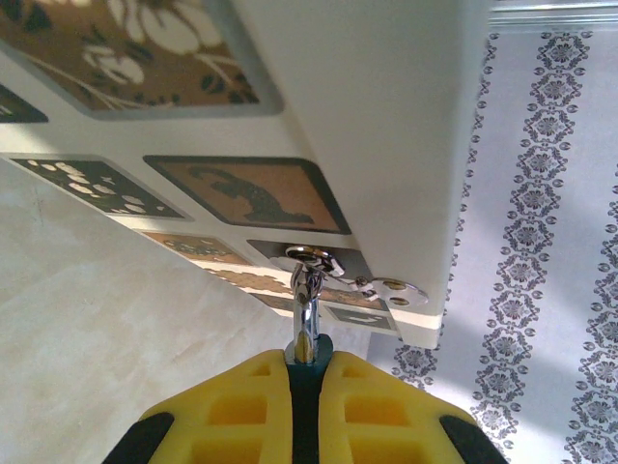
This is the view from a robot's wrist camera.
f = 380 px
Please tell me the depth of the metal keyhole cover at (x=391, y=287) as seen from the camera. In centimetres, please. 9.4 cm.
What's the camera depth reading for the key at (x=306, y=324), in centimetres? 8.7 cm.
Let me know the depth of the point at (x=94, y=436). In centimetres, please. 12.5 cm.
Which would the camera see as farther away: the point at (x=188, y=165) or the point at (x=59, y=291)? The point at (x=59, y=291).
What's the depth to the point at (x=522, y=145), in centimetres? 61.4 cm.
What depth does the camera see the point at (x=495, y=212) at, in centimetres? 62.1 cm.
